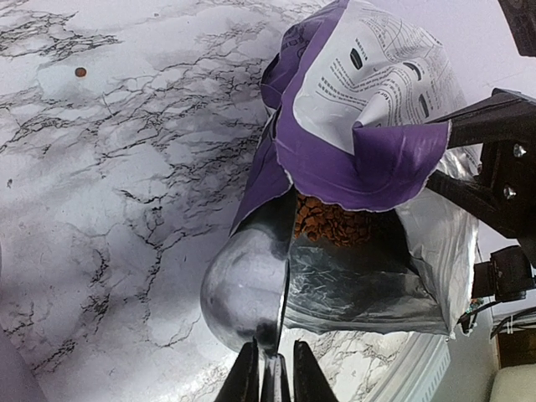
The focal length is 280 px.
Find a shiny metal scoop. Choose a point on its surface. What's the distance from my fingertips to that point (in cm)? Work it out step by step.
Where the fingertips would meet: at (276, 353), depth ≈ 9.3 cm
Shiny metal scoop: at (244, 289), depth ≈ 10.2 cm
Forward = object depth − fingertip depth = 10.2 − 9.3 = 0.9 cm
Right of the fingertips ≈ -1.2 cm
Down from the fingertips ≈ -2.2 cm
Distance = √(forward² + right² + down²) = √(0.9² + (-1.2)² + (-2.2)²) = 2.7 cm
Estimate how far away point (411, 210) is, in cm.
15.0
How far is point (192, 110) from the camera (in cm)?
20.8
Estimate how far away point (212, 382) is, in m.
0.155
